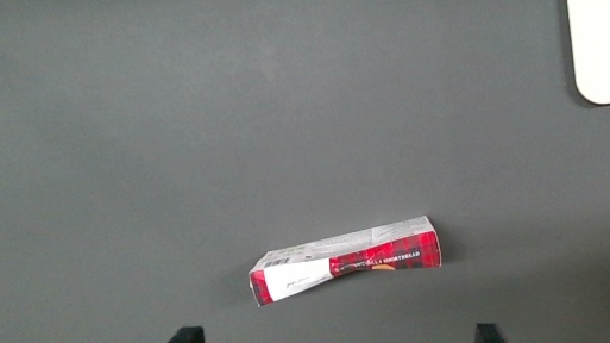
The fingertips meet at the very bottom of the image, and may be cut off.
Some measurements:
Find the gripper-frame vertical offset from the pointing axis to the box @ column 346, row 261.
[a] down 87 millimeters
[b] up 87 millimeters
[a] down 87 millimeters
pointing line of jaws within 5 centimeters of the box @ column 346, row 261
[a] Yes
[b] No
[b] No
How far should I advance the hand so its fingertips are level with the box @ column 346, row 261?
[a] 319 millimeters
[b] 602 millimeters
[a] 319 millimeters
